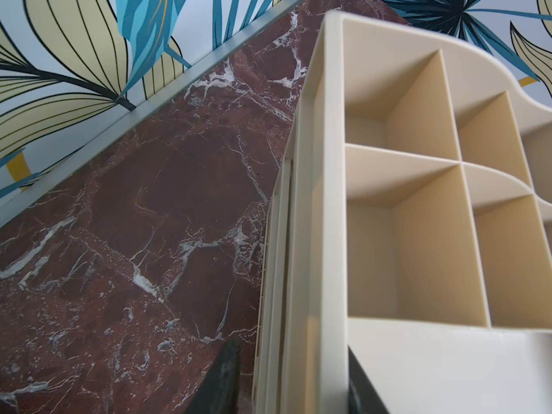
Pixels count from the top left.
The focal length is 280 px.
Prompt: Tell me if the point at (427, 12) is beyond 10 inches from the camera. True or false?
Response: true

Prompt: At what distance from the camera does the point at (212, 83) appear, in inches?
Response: 17

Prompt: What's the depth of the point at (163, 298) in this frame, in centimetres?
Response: 33

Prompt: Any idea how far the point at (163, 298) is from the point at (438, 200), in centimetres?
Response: 31

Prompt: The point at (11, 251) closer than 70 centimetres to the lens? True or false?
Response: true

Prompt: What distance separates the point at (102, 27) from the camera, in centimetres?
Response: 30

